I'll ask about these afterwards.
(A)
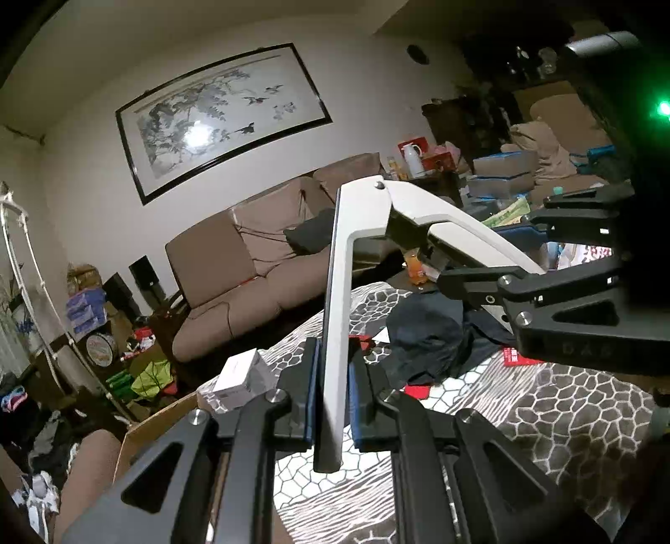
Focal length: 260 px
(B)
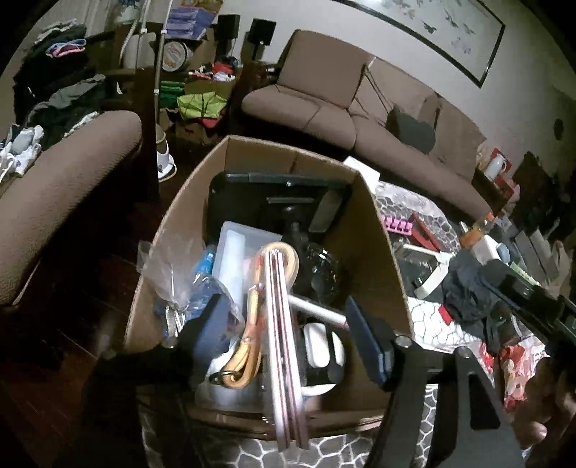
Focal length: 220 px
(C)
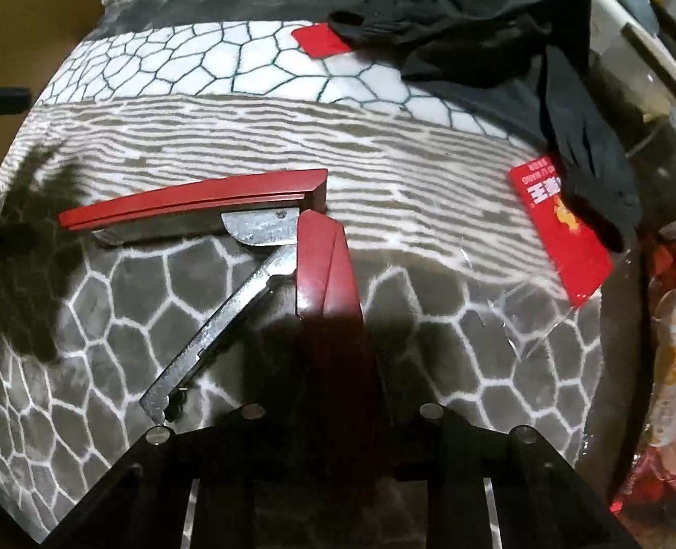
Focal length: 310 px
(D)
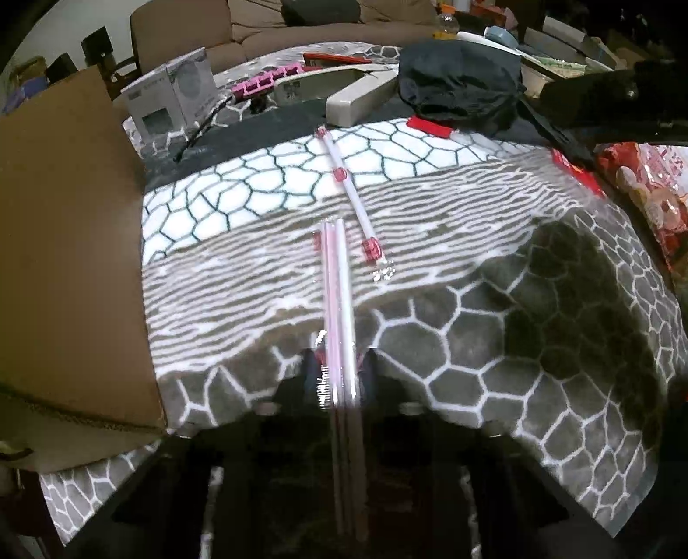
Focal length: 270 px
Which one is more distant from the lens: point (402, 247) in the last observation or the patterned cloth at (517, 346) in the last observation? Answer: point (402, 247) in the last observation
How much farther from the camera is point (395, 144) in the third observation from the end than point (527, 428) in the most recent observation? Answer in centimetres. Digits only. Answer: 97.8
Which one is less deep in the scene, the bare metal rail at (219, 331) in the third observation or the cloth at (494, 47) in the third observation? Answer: bare metal rail
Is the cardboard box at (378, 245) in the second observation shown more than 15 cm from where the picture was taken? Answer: yep
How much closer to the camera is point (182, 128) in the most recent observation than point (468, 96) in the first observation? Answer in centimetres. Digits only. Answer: 172.6
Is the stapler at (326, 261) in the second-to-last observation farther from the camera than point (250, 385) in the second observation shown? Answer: nope
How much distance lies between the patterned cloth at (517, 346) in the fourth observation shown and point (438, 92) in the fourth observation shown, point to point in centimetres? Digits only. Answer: 29.7
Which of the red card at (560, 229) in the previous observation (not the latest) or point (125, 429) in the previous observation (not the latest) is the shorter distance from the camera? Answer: point (125, 429) in the previous observation (not the latest)
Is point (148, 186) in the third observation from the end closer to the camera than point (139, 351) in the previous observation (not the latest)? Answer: nope
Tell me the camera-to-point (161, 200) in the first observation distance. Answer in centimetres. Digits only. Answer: 157.4
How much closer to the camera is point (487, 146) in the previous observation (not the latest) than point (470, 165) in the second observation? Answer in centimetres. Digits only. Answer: 115.3
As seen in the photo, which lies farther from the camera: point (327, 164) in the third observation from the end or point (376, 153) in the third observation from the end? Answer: point (376, 153) in the third observation from the end
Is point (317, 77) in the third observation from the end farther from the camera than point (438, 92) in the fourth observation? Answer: yep
